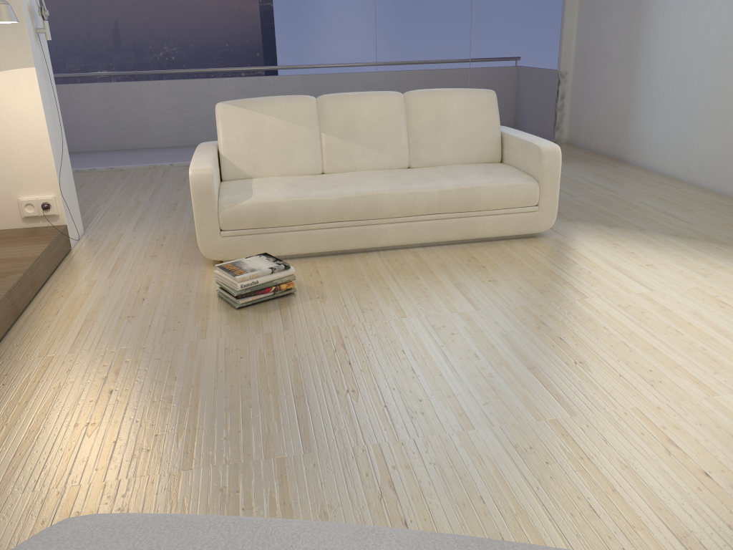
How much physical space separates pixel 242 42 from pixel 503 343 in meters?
11.3

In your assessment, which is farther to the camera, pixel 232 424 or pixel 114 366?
pixel 114 366

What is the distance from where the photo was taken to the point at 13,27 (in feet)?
11.5

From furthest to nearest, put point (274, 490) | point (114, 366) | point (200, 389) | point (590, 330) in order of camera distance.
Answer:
point (590, 330)
point (114, 366)
point (200, 389)
point (274, 490)

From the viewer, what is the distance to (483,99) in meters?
4.24

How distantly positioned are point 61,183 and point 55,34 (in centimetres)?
717

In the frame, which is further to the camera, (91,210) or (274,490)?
(91,210)

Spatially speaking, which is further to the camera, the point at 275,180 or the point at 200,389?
the point at 275,180

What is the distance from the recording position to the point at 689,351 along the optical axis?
2.53m

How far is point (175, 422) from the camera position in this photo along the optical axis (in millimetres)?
2158

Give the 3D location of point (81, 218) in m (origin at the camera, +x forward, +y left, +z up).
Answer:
(4.25, 1.91, 0.38)

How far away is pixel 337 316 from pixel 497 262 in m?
1.10

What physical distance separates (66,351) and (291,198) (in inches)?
56.3

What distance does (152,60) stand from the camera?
11.0m

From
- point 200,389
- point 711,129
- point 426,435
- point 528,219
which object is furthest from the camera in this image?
point 711,129

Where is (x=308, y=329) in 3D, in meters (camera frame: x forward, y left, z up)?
(2.82, 0.26, -0.24)

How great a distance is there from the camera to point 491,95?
14.0ft

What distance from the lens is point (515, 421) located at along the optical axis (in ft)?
6.93

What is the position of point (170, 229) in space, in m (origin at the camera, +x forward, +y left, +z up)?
(4.33, 1.34, 0.31)

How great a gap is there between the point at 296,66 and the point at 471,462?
524 cm

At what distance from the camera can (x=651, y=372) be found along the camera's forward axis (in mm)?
2382

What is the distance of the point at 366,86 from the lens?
652cm

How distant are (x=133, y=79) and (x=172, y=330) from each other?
9259mm
